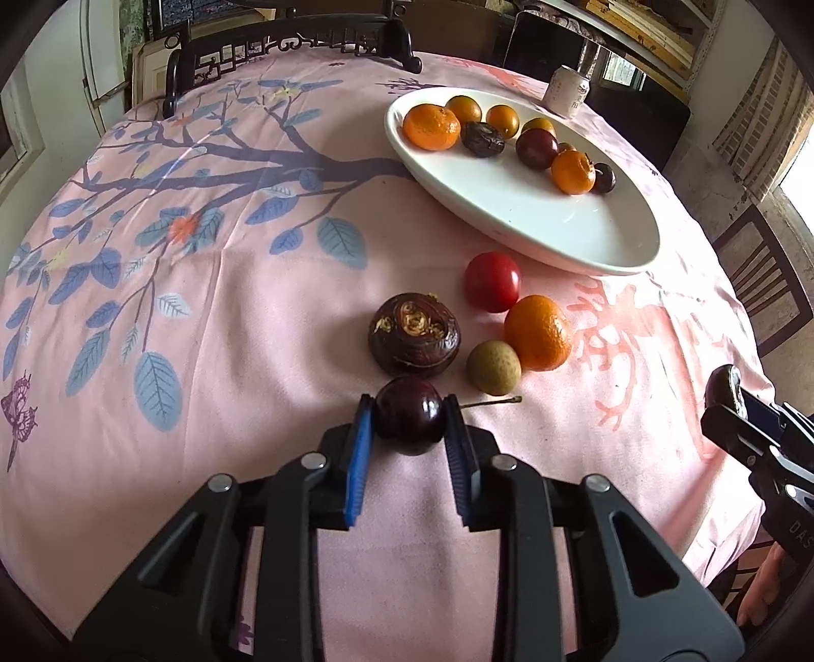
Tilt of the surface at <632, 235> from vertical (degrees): 47
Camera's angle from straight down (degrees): 29
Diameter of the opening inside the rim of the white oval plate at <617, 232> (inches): 9.8
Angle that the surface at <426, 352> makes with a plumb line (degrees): 73
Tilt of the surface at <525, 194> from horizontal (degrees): 0
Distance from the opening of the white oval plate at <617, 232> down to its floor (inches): 1.2
